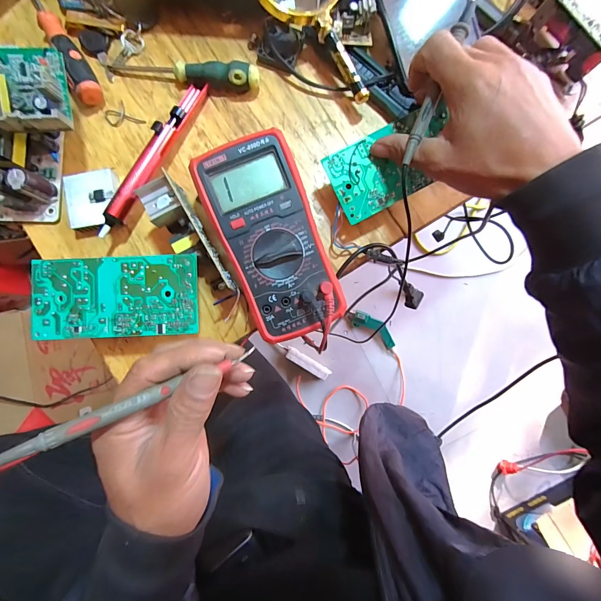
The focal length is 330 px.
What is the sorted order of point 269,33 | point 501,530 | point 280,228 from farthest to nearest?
point 501,530 > point 269,33 > point 280,228

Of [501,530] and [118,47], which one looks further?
[501,530]

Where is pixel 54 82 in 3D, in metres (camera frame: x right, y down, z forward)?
(-0.213, -0.189, 0.285)

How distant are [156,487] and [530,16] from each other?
1.760 feet

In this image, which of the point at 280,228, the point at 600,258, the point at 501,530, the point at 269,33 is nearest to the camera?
the point at 600,258

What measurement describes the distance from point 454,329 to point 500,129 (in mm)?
744

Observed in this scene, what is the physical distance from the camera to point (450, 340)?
0.889 m

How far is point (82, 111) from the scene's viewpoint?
0.344m

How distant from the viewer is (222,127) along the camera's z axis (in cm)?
34.6

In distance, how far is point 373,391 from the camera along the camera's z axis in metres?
0.883

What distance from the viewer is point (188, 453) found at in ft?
0.650

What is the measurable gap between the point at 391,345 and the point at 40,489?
0.740m

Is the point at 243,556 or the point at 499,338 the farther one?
the point at 499,338

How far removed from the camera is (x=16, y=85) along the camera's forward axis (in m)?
0.290

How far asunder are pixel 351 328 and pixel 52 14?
75.6 centimetres

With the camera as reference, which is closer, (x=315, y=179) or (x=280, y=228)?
(x=280, y=228)

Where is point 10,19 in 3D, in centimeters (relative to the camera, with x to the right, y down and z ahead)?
(-30.6, -29.6, 34.7)

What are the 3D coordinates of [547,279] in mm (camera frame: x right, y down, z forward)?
(185, -16, 247)

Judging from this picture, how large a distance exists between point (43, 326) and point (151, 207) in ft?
0.474

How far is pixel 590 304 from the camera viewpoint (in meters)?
0.219

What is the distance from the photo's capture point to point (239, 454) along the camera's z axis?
472mm

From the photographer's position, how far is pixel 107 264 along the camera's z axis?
29.8 cm

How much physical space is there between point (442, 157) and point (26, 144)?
383mm
